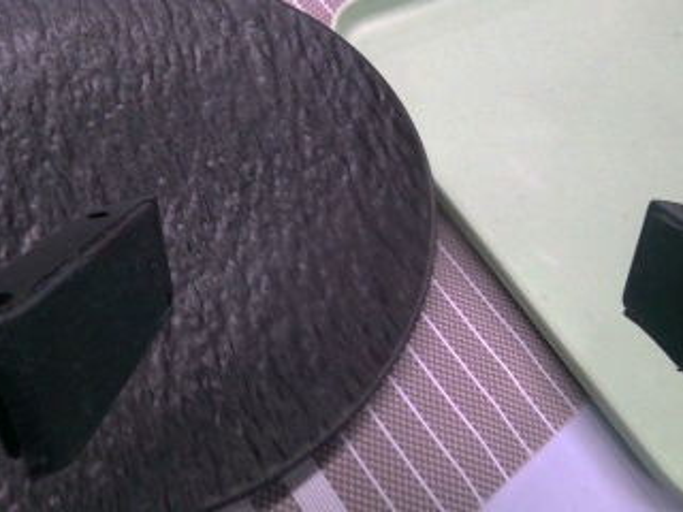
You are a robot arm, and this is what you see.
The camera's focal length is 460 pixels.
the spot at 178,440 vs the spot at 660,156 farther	the spot at 660,156
